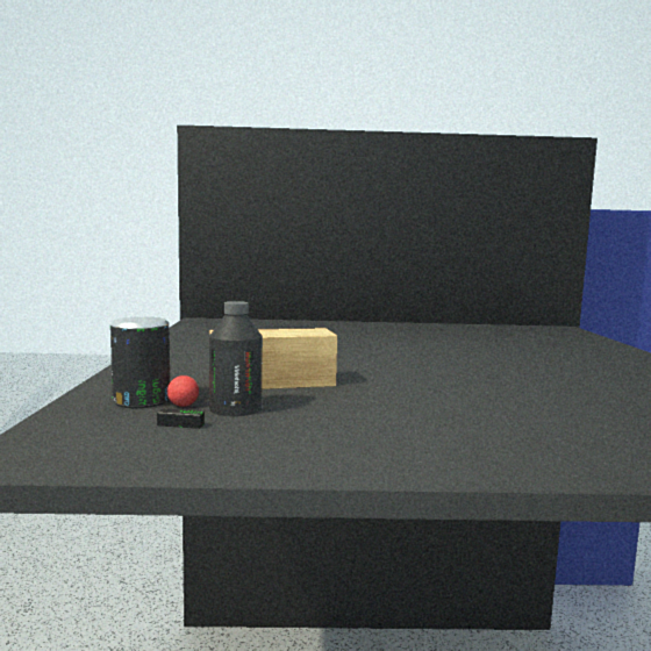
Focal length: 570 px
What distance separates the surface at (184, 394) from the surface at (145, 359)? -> 2.6 inches
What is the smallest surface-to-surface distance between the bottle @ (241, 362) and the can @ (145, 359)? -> 2.4 inches
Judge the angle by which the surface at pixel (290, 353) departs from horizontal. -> 90 degrees
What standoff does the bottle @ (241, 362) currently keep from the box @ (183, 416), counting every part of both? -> 1.5 inches
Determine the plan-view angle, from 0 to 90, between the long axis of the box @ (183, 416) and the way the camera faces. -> 83 degrees
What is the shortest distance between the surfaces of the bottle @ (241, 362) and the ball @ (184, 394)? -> 0.6 inches
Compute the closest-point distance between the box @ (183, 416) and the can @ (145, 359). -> 2.4 inches
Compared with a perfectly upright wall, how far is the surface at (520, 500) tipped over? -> 0 degrees
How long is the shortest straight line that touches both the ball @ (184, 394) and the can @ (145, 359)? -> 0.2 inches
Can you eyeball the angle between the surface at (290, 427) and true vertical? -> 90 degrees
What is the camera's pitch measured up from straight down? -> 81 degrees
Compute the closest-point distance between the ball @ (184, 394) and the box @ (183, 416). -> 1.9 inches
